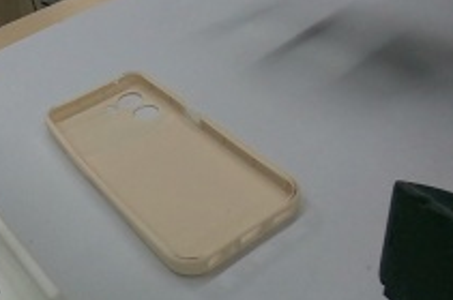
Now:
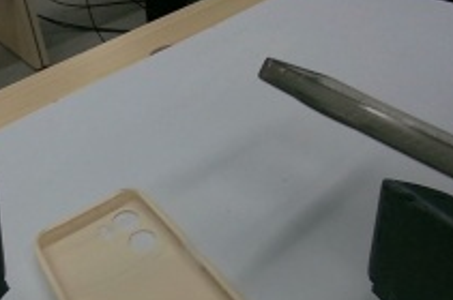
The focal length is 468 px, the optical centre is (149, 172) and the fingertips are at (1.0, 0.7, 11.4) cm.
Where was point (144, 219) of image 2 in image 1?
[148, 97]
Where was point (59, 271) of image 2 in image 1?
[71, 138]
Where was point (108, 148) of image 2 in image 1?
[111, 51]
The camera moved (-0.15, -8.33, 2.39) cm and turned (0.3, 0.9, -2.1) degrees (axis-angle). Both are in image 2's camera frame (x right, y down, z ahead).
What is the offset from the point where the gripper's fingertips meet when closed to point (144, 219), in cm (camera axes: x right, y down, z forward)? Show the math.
Match in image 1: (148, 97)
Lens distortion: small
With the camera's turn undone = (148, 97) rotated by (-0.3, -0.9, 2.1) degrees = (143, 99)
Disparity in y = 99 − 219 = -120 px
Pixels from centre = 99 − 172 = -73 px
Depth = (focal length × move down − pixels from centre × move ahead) ÷ disparity = (468 × (-8.33) − (-73) × 2.39) ÷ (-120) = (-3898.44 − (-174.47)) ÷ (-120) = -3723.97 ÷ (-120) = 31.0 cm
Right of the camera = (x − centre x) × depth ÷ focal length = (144 − 149) × 31.0 ÷ 468 = -0.3 cm
Down from the camera = (y − centre y) × depth ÷ focal length = (219 − 172) × 31.0 ÷ 468 = 3.1 cm
From the fingertips = (right, down, depth) − fingertips = (-0.3, 3.1, 31.0) − (1.0, 0.7, 11.4) = (-1.3, 2.4, 19.6) cm
Between the fingers? no
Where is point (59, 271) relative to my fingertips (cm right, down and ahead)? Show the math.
Match in image 1: (71, 138)
Lens distortion: small
With the camera's turn undone = (71, 138) rotated by (-0.3, -0.9, 2.1) degrees = (65, 137)
Disparity in y = 137 − 271 = -134 px
Pixels from centre = 137 − 172 = -35 px
Depth = (focal length × move down − pixels from centre × move ahead) ÷ disparity = (468 × (-8.33) − (-35) × 2.39) ÷ (-134) = (-3898.44 − (-83.65)) ÷ (-134) = -3814.79 ÷ (-134) = 28.5 cm
Right of the camera = (x − centre x) × depth ÷ focal length = (59 − 149) × 28.5 ÷ 468 = -5.5 cm
Down from the camera = (y − centre y) × depth ÷ focal length = (271 − 172) × 28.5 ÷ 468 = 6.0 cm
From the fingertips = (right, down, depth) − fingertips = (-5.5, 6.0, 28.5) − (1.0, 0.7, 11.4) = (-6.5, 5.3, 17.1) cm
Between the fingers? no
